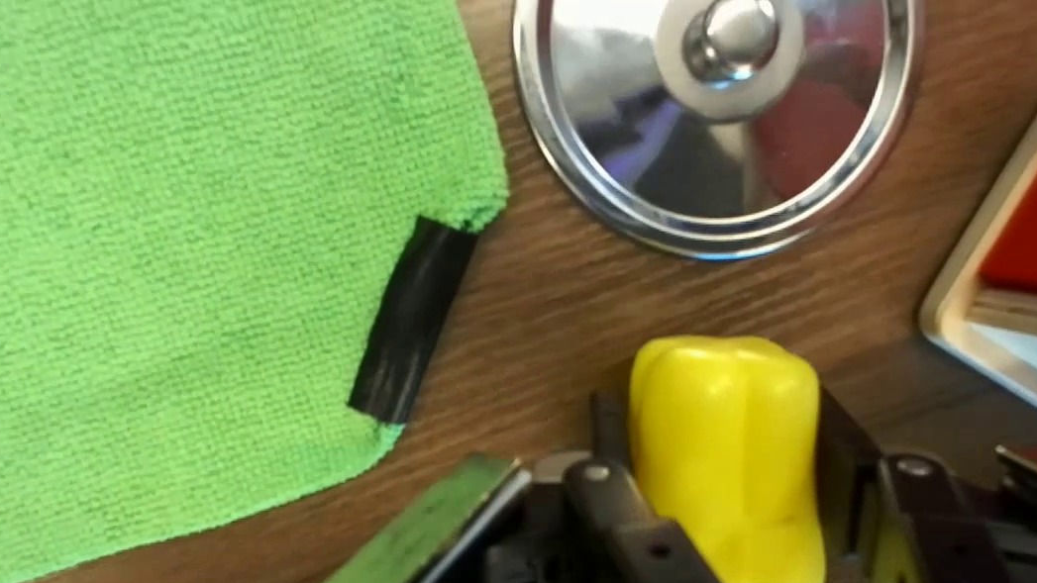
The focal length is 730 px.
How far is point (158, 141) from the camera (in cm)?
15.9
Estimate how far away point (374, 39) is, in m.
0.159
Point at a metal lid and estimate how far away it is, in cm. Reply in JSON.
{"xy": [716, 107], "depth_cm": 17.1}
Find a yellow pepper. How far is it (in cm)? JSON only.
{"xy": [725, 392], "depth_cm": 15.1}
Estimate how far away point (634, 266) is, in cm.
18.2
